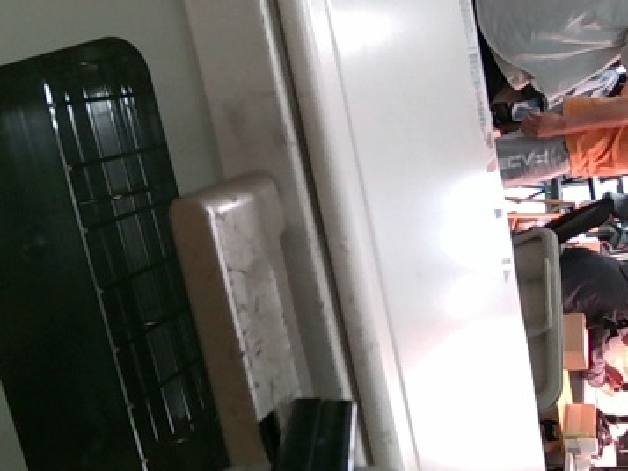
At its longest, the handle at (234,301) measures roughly 0.052 metres.
